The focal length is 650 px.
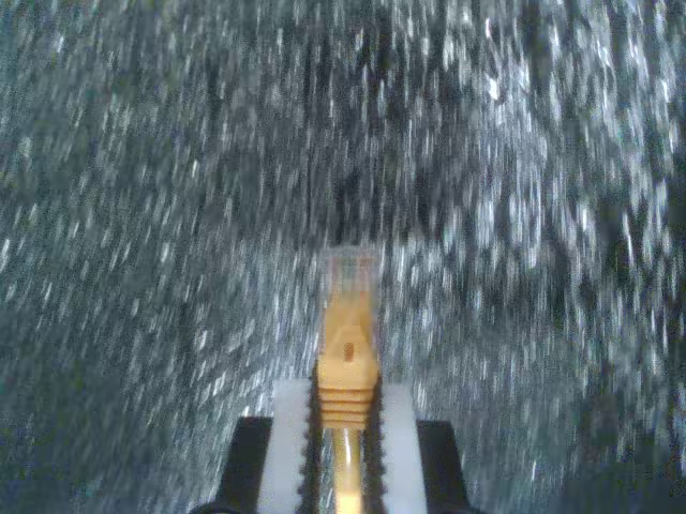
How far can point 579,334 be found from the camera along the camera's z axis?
26.4 cm

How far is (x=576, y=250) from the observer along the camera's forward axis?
25.2 cm

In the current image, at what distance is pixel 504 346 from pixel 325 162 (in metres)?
0.104

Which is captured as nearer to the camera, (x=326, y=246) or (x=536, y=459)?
(x=326, y=246)

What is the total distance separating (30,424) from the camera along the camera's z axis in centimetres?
26.0

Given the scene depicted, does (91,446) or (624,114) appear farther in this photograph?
(91,446)

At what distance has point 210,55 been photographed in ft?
0.727

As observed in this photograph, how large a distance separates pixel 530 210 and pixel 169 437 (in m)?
0.169

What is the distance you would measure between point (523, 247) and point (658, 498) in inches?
5.41

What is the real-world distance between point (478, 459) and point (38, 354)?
7.20 inches

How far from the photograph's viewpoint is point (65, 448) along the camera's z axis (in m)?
0.264

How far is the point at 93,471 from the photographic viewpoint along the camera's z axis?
26.8 centimetres

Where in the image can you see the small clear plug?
(352, 270)

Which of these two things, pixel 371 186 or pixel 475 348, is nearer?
pixel 371 186

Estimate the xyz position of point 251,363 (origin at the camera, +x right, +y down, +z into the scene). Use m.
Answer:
(-0.040, 0.043, 0.259)

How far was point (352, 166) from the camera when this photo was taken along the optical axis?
0.776 feet

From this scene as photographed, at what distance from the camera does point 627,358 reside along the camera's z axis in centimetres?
26.8

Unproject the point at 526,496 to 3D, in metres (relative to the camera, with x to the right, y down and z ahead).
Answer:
(0.076, 0.105, 0.286)

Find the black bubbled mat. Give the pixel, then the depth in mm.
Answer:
(161,214), 239 mm

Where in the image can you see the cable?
(347,353)
